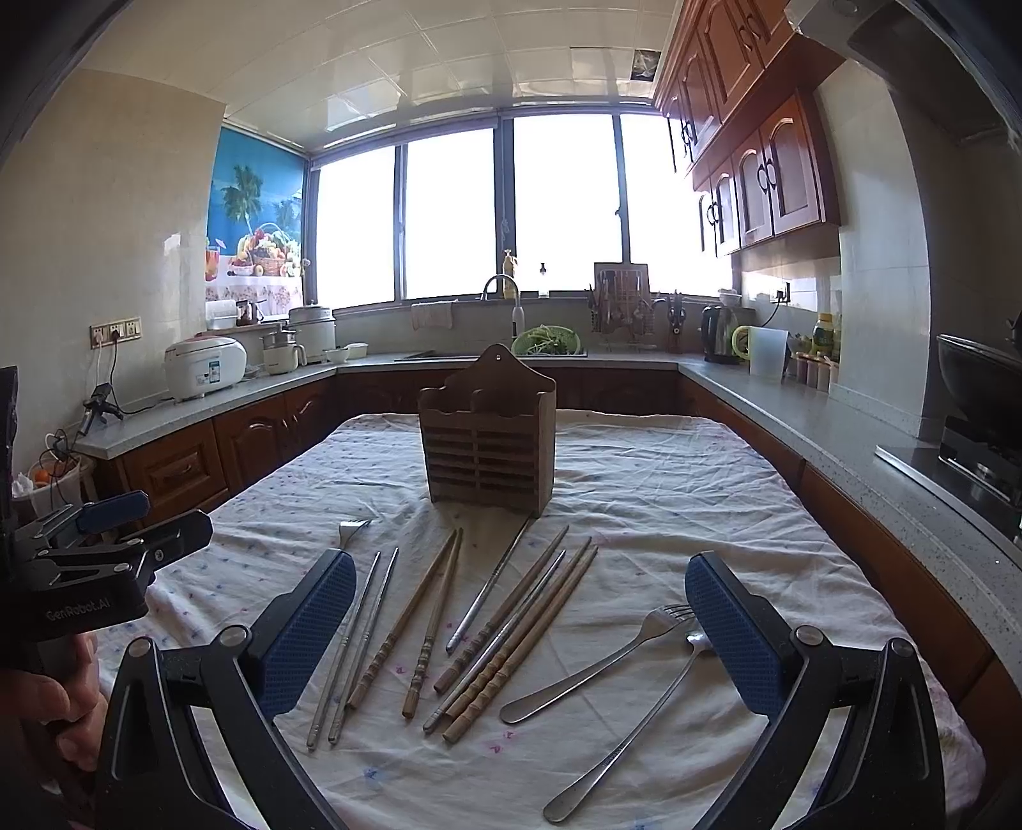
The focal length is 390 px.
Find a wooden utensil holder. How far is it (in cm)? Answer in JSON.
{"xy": [487, 424], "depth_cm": 42.5}
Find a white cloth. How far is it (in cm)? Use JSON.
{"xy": [427, 315], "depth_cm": 201.8}
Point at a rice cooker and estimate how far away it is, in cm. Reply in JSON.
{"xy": [197, 364], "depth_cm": 103.6}
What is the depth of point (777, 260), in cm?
134.6
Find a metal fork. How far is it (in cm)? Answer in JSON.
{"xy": [665, 618], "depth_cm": 25.0}
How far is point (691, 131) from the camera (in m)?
1.196
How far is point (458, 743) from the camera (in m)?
0.172
